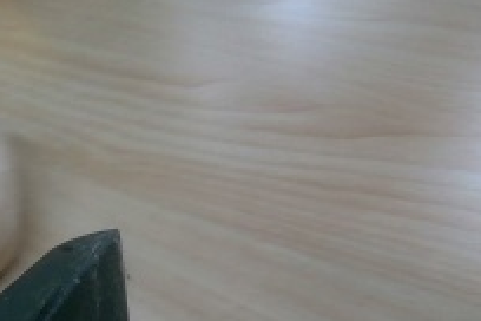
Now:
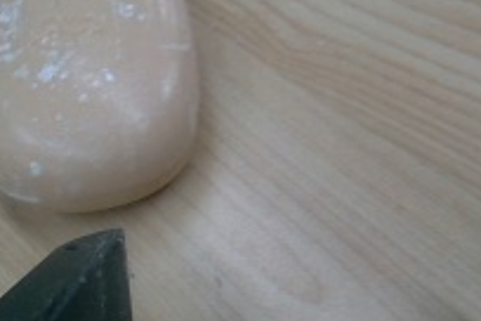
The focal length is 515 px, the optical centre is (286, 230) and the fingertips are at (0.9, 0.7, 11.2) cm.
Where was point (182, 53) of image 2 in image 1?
[1, 171]
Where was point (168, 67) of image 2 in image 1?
out of view
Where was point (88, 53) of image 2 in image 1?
out of view
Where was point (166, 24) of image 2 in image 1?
out of view
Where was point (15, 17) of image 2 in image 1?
out of view
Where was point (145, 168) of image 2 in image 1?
out of view
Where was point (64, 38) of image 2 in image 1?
out of view
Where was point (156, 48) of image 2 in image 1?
out of view
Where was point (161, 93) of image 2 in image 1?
out of view
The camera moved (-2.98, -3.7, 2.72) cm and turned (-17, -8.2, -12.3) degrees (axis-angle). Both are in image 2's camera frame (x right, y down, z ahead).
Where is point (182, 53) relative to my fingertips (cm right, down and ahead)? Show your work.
In image 1: (1, 171)
Lens distortion: small
Corrected for the turn = (1, 171) rotated by (17, 8.2, 12.3) degrees = (104, -39)
Shift in y = -39 - 53 = -92 px
Pixels from centre = -39 - 230 = -269 px
Depth = (focal length · move down - pixels from centre · move ahead) / shift = (515 · (-3.7) - (-269) · 2.72) / (-92) = (-1905.5 - (-731.68)) / (-92) = -1173.82 / (-92) = 12.8 cm
Right of the camera = (x - centre x) · depth / focal length = (182 - 286) · 12.8 / 515 = -2.6 cm
Down from the camera = (y - centre y) · depth / focal length = (53 - 230) · 12.8 / 515 = -4.4 cm
From the fingertips = (right, down, depth) - fingertips = (-2.6, -4.4, 12.8) - (0.9, 0.7, 11.2) = (-3.5, -5.1, 1.6) cm
Is that point where the fingertips would close? no
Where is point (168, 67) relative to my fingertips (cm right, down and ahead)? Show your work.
In image 1: out of view, so can't triangulate
Depth by eye ≈ 12.3 cm
Right of the camera = (x - centre x) · depth / focal length = (168 - 286) · 12.3 / 515 = -2.8 cm
Down from the camera = (y - centre y) · depth / focal length = (67 - 230) · 12.3 / 515 = -3.9 cm
From the fingertips = (right, down, depth) - fingertips = (-2.8, -3.9, 12.3) - (0.9, 0.7, 11.2) = (-3.7, -4.6, 1.1) cm
Is that point where the fingertips would close? no
